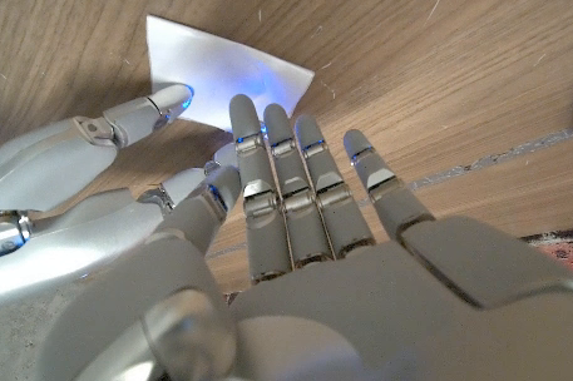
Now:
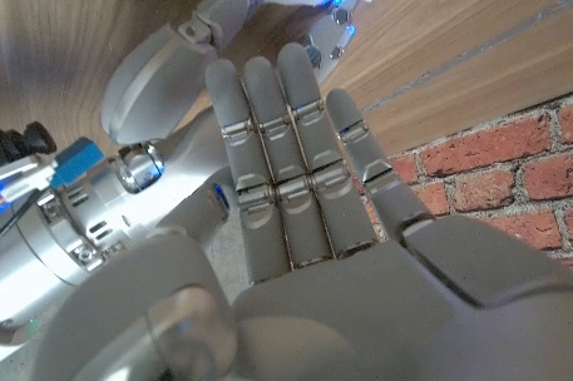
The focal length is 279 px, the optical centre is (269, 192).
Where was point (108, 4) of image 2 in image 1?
[54, 95]
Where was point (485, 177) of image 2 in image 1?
hidden
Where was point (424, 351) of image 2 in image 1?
on the gripper
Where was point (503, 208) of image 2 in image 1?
hidden
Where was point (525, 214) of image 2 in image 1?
hidden
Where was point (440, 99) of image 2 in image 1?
hidden
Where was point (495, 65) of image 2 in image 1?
hidden
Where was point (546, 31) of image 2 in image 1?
[422, 197]
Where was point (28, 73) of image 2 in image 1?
out of view
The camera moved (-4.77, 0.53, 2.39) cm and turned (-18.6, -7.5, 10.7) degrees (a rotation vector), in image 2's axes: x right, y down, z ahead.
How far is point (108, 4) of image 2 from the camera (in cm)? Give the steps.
Match in image 1: (54, 95)
Lens distortion: small, but non-square pixels can throw off triangulation
Depth by eye ≈ 17.7 cm
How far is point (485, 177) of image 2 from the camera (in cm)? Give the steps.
Match in image 1: hidden, so can't triangulate
Depth by eye ≈ 47.0 cm
